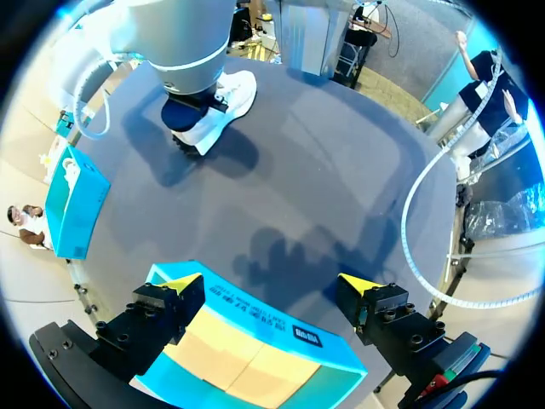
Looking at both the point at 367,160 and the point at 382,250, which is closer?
the point at 382,250

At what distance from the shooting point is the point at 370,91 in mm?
1380

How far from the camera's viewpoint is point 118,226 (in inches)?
14.80

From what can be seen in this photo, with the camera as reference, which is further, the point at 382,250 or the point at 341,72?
the point at 341,72

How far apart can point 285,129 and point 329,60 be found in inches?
26.08

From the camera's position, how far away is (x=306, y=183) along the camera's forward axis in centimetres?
37.7

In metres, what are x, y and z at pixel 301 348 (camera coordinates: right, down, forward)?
(0.042, 0.195, 0.193)

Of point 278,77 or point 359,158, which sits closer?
point 359,158

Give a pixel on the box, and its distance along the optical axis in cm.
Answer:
[247,304], 27.4 cm

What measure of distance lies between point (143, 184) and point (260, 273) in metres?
0.383

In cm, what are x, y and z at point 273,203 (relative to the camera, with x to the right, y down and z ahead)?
(0.6, -1.1, 37.1)

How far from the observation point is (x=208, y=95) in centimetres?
24.3

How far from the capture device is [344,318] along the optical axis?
308 millimetres

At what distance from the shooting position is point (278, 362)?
0.942ft

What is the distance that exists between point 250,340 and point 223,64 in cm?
48.2

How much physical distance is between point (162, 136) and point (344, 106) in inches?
21.09

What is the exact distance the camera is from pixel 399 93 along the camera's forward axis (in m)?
1.385

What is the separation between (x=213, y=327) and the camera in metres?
0.311
